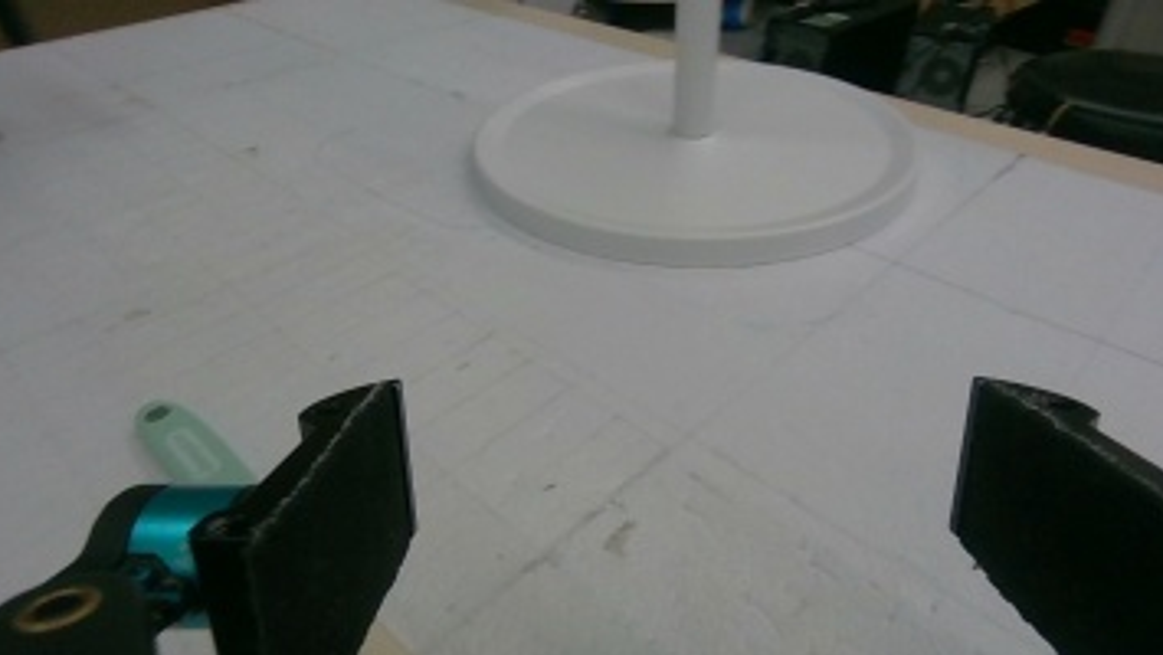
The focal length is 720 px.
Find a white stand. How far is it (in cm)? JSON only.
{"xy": [755, 185], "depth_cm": 29.6}
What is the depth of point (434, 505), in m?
0.18
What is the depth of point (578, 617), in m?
0.16
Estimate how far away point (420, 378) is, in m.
0.22
